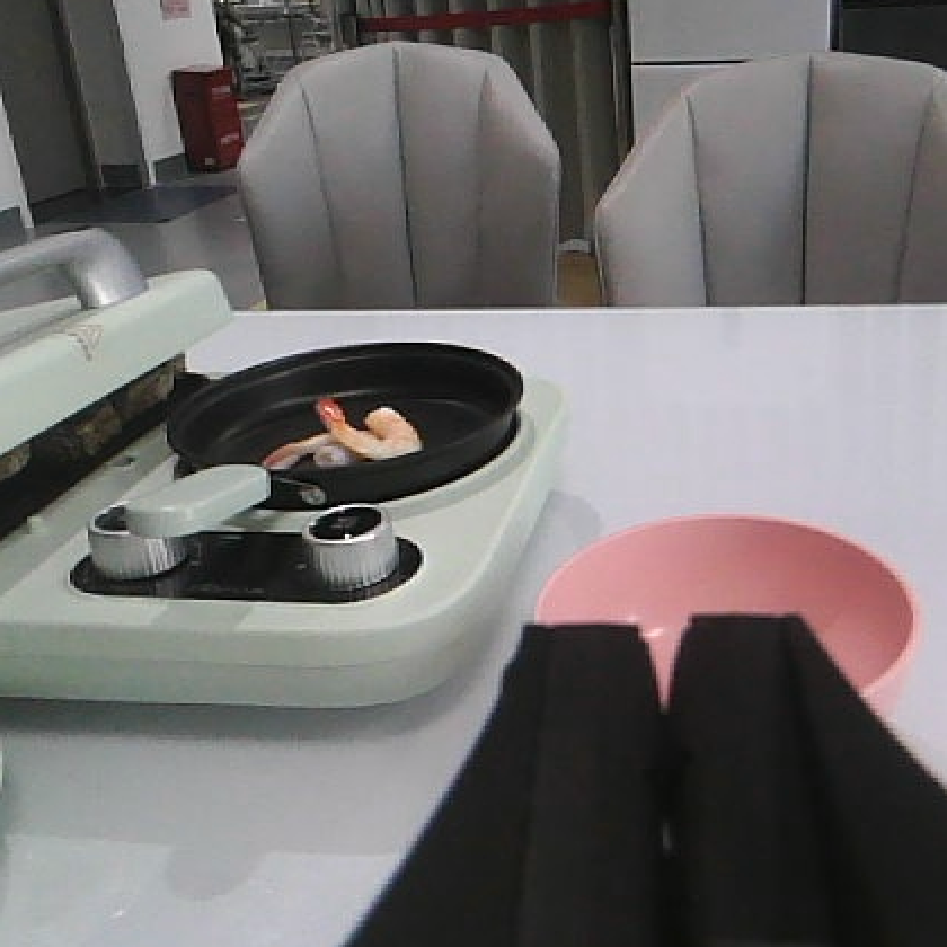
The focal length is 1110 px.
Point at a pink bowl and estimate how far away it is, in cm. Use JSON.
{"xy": [729, 589], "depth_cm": 44.9}
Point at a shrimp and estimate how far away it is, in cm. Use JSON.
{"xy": [366, 431], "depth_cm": 52.6}
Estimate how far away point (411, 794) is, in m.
0.389
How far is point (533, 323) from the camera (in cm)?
89.4
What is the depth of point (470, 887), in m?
0.074
